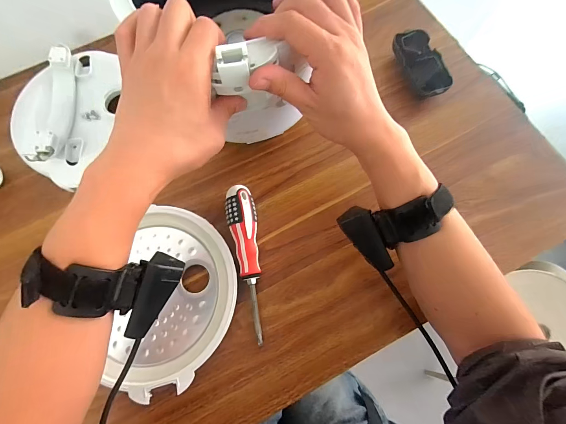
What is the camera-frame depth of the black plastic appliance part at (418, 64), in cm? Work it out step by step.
Opposite edges: (405, 31), (436, 95)
True span parallel to the image plane ≈ 10.5 cm
Apparent span = √((436 − 405)² + (95 − 31)²) = 71 px
Focal length ≈ 290 px
Distance = focal length × true span / apparent span = 290 × 10.5 / 71 = 42.9 cm
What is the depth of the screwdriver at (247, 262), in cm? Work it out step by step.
Opposite edges: (232, 186), (262, 343)
True span parallel to the image plane ≈ 19.0 cm
Apparent span = √((262 − 232)² + (343 − 186)²) = 160 px
Distance = focal length × true span / apparent span = 290 × 19.0 / 160 = 34.4 cm
